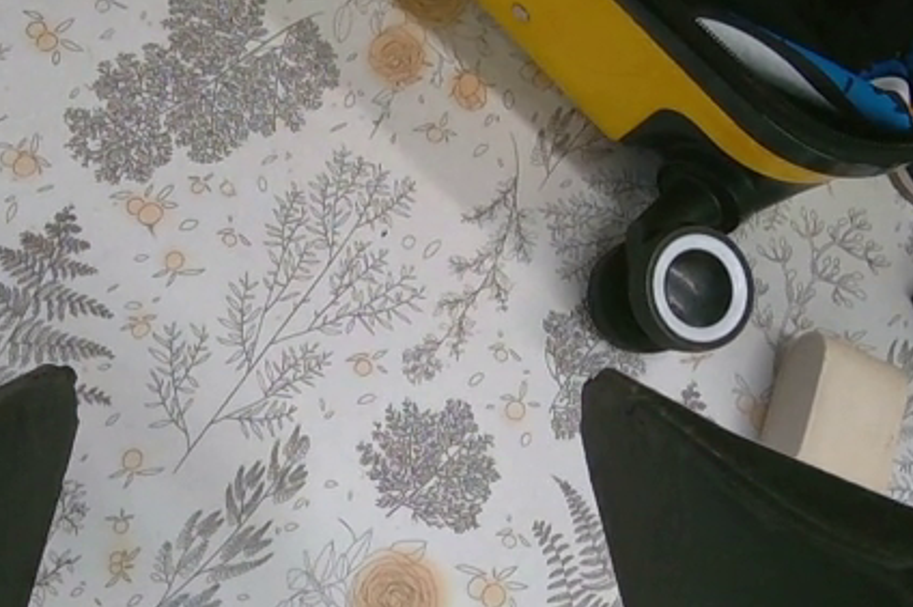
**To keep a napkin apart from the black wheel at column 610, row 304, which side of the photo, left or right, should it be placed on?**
left

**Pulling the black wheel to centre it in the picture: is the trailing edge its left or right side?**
right

